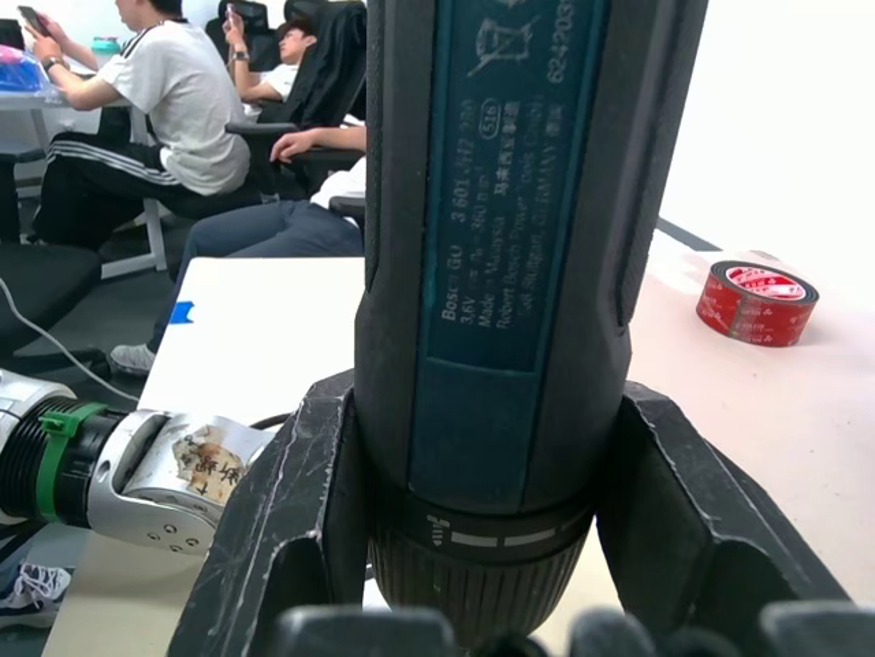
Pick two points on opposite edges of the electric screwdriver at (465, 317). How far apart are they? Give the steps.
True size: about 3.3 cm
Edge pixels: (359, 313), (628, 324)
Size in pixels = sqrt((628 - 359)^2 + (324 - 313)^2) = 269 px
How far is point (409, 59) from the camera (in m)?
0.056
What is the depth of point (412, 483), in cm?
7.0
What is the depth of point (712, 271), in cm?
56.3
